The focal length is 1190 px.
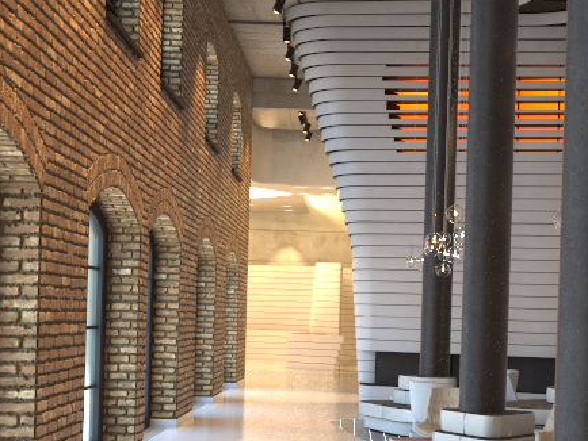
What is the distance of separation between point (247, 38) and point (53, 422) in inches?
523

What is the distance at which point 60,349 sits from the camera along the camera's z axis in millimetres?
8664

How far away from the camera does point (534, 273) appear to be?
1745 cm

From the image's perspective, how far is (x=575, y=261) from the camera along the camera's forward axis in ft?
16.4

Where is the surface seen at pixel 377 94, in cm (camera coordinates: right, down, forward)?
(126, -189, 1812)

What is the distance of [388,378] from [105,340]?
7713mm

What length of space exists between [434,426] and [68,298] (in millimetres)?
4186

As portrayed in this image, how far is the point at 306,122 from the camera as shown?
97.3ft

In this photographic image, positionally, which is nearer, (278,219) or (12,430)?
(12,430)

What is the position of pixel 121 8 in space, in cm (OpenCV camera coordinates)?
(-163, -200, 1169)

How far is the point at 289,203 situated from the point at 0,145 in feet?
93.4

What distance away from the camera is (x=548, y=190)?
1745 cm

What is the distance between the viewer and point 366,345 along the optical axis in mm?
18270

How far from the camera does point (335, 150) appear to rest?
1855 cm

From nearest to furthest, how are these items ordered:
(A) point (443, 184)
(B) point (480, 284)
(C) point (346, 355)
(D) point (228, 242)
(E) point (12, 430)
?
1. (E) point (12, 430)
2. (B) point (480, 284)
3. (A) point (443, 184)
4. (D) point (228, 242)
5. (C) point (346, 355)

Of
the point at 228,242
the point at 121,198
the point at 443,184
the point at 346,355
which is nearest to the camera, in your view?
the point at 121,198

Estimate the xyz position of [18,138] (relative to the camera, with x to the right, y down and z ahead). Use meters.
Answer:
(-1.69, -0.50, 7.54)

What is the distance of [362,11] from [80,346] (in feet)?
32.9

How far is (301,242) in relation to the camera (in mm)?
38867

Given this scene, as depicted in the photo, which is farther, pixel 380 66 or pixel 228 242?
pixel 228 242

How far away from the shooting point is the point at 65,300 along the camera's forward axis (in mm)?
8809

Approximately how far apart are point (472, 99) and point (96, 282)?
13.9 feet
